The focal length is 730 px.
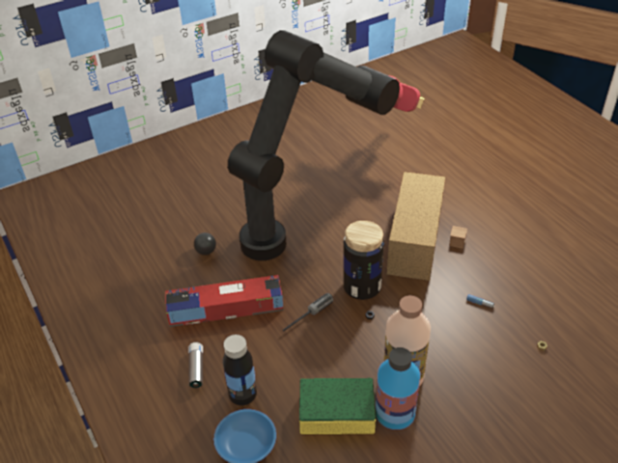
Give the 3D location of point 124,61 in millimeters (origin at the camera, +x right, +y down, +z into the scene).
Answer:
(-358, -330, 1416)

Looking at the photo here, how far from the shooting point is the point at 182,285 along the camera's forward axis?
1.239 metres

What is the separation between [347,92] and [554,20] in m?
1.276

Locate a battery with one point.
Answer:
(195,366)

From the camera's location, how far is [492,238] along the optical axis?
4.272 feet

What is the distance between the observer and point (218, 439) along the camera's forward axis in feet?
3.308

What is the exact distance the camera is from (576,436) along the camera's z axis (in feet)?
3.327

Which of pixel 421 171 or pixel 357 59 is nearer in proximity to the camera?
pixel 421 171

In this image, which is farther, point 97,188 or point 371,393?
point 97,188

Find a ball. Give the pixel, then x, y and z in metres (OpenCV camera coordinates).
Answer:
(205,243), at (-0.179, 0.021, 1.264)

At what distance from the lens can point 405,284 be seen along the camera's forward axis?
48.38 inches

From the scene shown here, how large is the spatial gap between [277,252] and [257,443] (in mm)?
364

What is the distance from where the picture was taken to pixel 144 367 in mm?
1120

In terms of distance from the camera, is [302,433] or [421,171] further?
[421,171]

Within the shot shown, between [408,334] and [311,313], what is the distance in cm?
22.8

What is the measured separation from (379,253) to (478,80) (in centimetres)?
71.9

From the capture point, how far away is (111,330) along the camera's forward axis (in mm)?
1174

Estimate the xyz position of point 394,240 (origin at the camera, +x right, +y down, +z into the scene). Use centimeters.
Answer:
(13.9, 1.5, 118.9)

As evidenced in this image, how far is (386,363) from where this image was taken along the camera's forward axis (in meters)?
0.979
